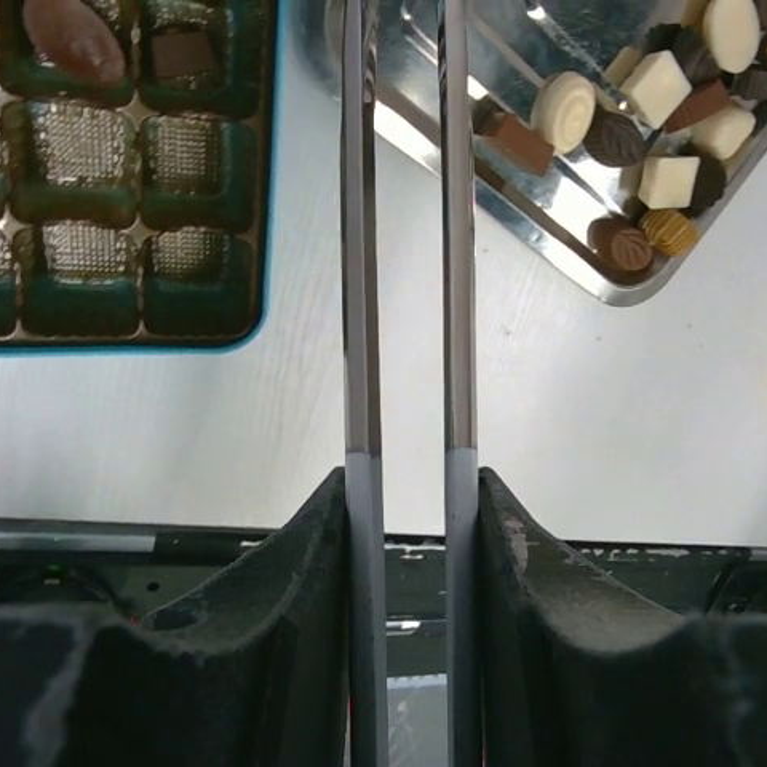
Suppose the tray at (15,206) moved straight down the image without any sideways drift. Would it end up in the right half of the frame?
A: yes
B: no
B
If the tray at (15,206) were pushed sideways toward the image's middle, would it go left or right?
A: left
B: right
B
